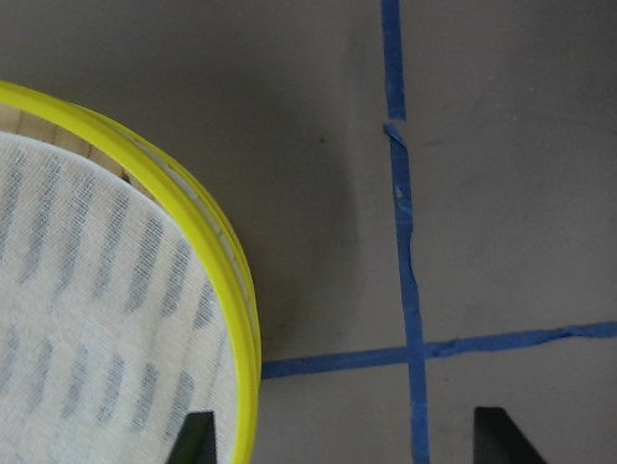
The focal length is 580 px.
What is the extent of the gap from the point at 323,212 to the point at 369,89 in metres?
0.072

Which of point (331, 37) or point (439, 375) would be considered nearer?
point (331, 37)

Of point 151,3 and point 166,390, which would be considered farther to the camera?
point 151,3

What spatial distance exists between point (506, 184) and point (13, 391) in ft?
0.875

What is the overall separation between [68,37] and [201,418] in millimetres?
236

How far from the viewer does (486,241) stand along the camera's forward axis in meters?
0.330

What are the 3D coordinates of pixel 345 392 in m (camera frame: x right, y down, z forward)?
(0.021, 0.092, 0.331)

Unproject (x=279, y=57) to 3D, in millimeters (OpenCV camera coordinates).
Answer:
(-16, -94, 310)

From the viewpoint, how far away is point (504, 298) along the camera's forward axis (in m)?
0.335

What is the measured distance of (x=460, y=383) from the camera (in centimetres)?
33.7

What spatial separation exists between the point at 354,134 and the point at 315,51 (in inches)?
1.95

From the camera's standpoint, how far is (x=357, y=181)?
12.62 inches

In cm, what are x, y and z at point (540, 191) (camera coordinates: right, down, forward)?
(13.2, -2.3, 33.0)

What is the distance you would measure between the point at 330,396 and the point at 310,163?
133mm

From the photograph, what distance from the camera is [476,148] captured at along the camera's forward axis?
12.79 inches

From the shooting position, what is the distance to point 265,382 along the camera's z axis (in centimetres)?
32.7

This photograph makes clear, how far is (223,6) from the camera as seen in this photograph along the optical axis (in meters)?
0.305

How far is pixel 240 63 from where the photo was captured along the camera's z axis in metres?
0.309

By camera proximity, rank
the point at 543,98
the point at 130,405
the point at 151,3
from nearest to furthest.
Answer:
the point at 130,405 < the point at 151,3 < the point at 543,98

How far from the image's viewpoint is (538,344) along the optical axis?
0.339 metres

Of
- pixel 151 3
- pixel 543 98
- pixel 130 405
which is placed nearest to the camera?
pixel 130 405

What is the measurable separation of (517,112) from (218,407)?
0.226 metres

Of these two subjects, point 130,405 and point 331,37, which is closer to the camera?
point 130,405
